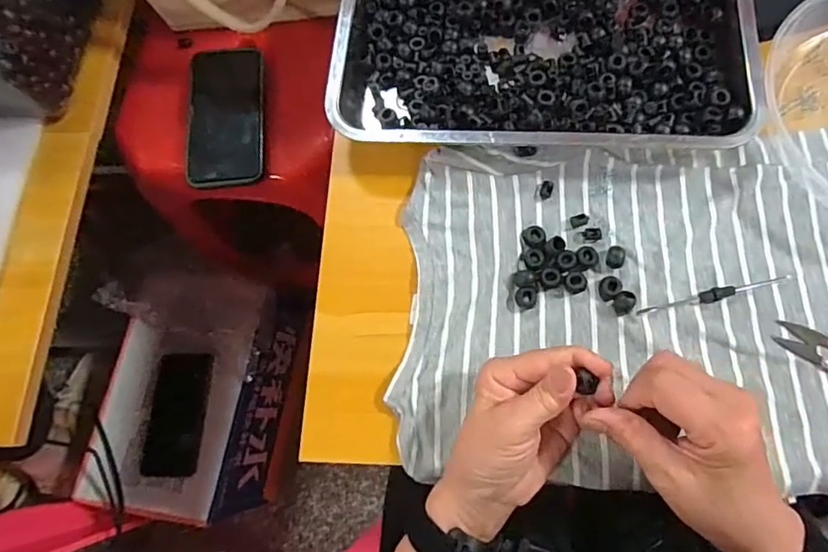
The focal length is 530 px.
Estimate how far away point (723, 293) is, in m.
0.399
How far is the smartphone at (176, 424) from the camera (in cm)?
77.0
